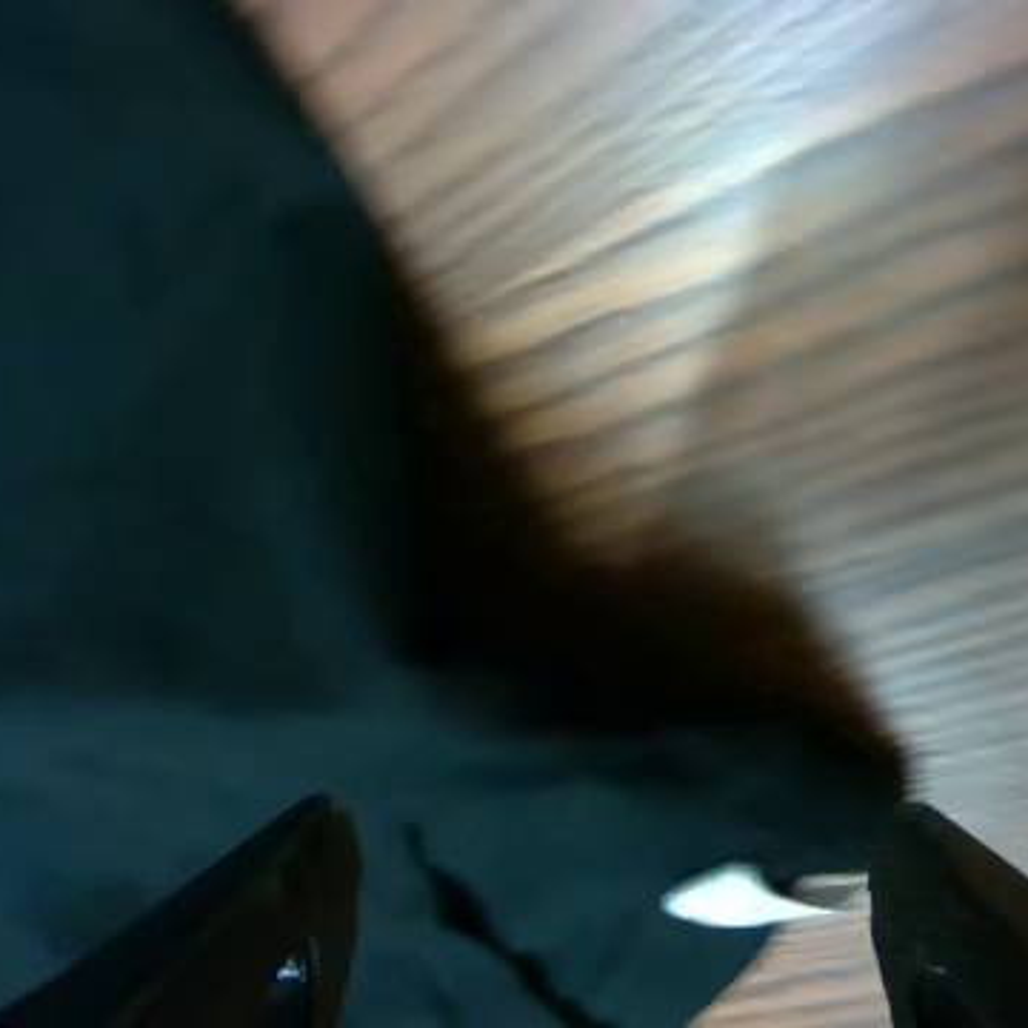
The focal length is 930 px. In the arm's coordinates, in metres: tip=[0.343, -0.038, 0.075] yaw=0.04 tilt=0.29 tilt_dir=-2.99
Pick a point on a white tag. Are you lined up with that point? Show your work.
White tag: pixel (741, 900)
Going straight down, the gripper lands at: (746, 510)
Gap right in the picture ≈ 0.005 m
Gap up in the picture ≈ -0.092 m
Picture right, in the arm's axes = (cos(yaw), sin(yaw)) = (cos(0.04), sin(0.04)) = (0.999, 0.040)
Picture up, in the arm's axes = (-sin(yaw), cos(yaw)) = (-0.040, 0.999)
Move = gap right × picture right + gap up × picture up = 0.005 × (0.999, 0.040) + (-0.092) × (-0.040, 0.999) = (0.009, -0.092) m
Target = tip + move = (0.343, -0.038) + (0.009, -0.092) = (0.352, -0.130) m
Length of the move = √(0.009² + (-0.092)²) = 0.092 m
Lined up (within 0.02 m)? 0.092 ≥ 0.02, so no
